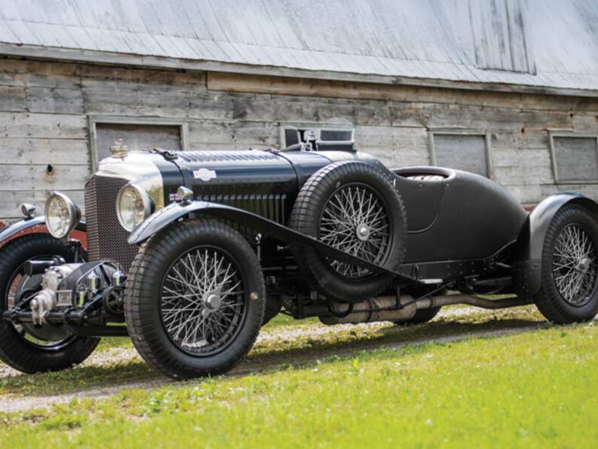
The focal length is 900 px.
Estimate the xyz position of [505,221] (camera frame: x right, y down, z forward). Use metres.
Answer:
(1.90, -0.03, 8.28)

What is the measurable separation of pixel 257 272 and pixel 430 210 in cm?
217

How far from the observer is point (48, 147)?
11557mm

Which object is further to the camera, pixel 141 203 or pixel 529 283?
pixel 529 283

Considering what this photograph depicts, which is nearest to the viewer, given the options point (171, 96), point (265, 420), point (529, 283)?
point (265, 420)

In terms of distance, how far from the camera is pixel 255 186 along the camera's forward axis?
6.83 m

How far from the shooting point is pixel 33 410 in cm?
488

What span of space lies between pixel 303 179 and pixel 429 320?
9.44 feet

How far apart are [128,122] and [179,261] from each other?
6667 millimetres

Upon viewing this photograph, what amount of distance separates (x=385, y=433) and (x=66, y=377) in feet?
11.4

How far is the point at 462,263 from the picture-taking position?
805 cm

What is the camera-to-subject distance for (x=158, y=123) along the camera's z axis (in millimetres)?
12428

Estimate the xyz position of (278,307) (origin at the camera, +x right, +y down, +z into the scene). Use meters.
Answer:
(-0.16, 0.64, 6.95)

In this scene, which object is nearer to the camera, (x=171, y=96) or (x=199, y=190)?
(x=199, y=190)

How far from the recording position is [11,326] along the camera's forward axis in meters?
6.79

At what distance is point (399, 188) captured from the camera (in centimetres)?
749

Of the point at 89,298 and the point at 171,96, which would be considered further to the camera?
the point at 171,96

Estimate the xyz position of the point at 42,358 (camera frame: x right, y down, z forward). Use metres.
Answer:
(-1.96, 1.03, 6.87)

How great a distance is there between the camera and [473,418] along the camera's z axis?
3964mm

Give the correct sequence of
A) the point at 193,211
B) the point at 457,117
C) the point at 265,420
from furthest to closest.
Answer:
the point at 457,117, the point at 193,211, the point at 265,420

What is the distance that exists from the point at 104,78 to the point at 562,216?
658 cm

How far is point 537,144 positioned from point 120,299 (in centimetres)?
1254

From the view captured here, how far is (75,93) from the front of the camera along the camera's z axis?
11771 millimetres
